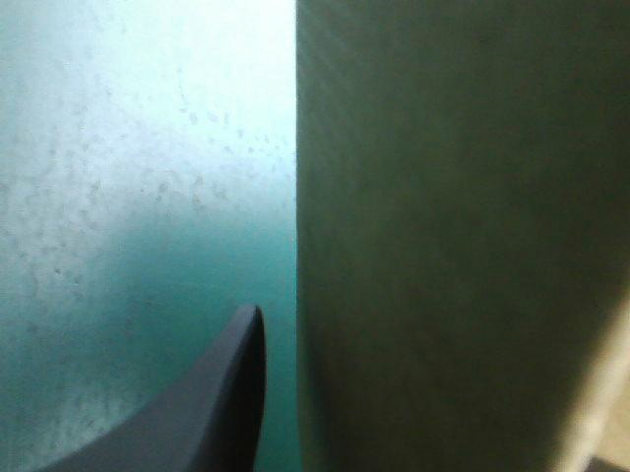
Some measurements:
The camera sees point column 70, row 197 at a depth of 0.250m.
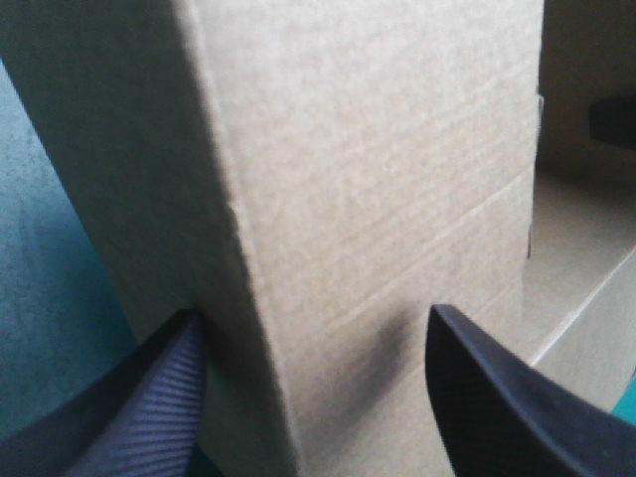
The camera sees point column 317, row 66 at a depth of 0.090m.
